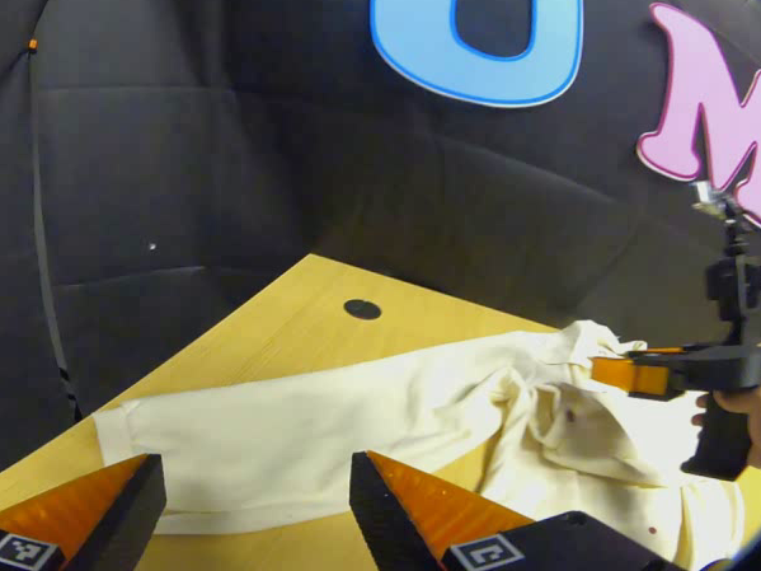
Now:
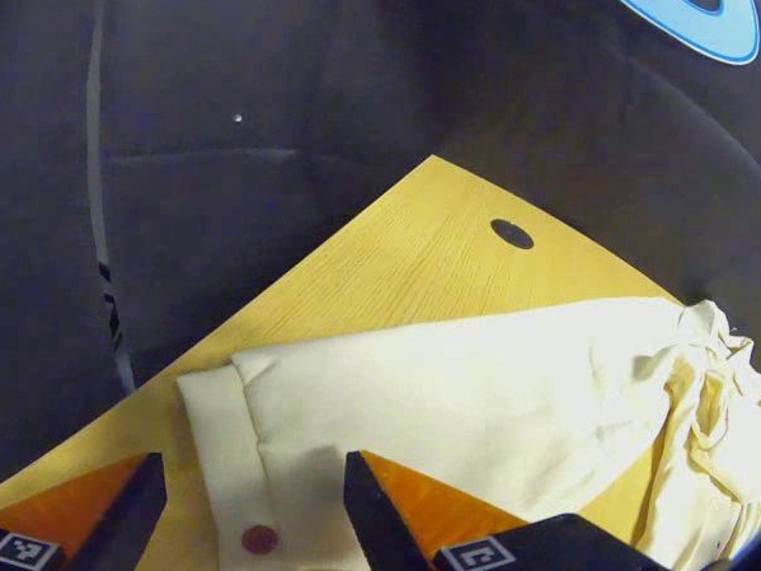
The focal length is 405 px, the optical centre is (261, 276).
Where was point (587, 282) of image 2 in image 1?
[429, 335]
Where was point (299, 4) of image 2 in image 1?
[184, 147]
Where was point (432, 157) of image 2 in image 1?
[309, 255]
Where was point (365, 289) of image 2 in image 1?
[225, 364]
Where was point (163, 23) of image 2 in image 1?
[83, 178]
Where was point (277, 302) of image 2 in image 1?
[164, 377]
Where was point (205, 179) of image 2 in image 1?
[131, 295]
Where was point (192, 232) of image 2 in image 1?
[127, 336]
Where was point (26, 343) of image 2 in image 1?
[7, 429]
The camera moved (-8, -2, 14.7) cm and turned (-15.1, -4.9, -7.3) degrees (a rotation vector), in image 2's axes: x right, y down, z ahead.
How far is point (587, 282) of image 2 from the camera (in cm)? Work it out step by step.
Match in image 1: (429, 335)
Lens distortion: too large to triangulate
Depth by eye ≈ 32.3 cm
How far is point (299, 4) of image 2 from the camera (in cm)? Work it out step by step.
Match in image 1: (184, 147)
Lens distortion: too large to triangulate
Depth by eye ≈ 39.5 cm
